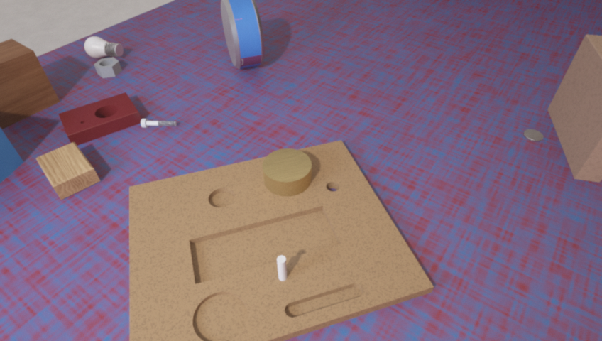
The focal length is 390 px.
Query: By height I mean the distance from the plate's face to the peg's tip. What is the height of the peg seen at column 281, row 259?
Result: 22 mm
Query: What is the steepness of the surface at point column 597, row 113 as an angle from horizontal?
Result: 90°
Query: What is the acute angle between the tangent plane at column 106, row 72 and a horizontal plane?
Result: 90°
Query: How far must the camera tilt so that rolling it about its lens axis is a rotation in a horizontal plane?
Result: 46°
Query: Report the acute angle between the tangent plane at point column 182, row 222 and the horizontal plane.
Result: 0°
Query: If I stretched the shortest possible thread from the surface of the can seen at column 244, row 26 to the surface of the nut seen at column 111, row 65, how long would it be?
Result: 137 mm
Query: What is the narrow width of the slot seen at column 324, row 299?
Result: 10 mm
